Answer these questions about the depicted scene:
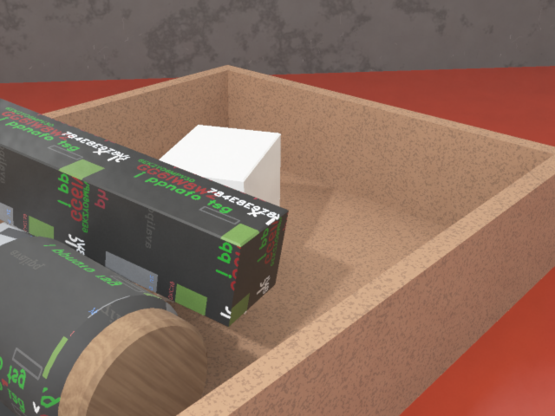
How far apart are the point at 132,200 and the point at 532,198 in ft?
0.70

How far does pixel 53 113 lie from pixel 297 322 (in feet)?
0.75

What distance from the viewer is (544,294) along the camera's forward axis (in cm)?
42.7

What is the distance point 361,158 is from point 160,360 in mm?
290

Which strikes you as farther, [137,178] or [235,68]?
[235,68]

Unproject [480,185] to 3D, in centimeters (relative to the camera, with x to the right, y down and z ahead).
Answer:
(13.4, -1.5, 46.8)

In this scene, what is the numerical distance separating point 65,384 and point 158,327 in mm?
39

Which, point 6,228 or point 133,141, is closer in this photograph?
point 6,228

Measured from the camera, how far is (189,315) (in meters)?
0.40

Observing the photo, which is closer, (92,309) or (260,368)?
(260,368)

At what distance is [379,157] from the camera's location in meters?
0.52

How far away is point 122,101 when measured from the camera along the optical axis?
1.699 feet

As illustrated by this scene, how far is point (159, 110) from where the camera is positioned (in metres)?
0.55

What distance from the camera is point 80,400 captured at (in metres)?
0.25

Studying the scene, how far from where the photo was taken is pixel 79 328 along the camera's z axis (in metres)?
0.27

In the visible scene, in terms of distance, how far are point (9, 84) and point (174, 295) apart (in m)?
0.57

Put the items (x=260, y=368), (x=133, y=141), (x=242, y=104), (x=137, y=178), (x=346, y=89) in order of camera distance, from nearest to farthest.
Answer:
(x=260, y=368) < (x=137, y=178) < (x=133, y=141) < (x=242, y=104) < (x=346, y=89)

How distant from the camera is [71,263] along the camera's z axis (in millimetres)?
303

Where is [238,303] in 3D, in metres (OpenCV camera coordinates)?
(-0.017, 0.043, 0.318)

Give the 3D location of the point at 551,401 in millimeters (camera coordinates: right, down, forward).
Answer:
(131, 93, 342)

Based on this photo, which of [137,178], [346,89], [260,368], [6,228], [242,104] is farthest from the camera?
[346,89]

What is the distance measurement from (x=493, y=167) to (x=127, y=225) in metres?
0.25

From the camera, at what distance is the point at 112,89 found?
0.79 meters
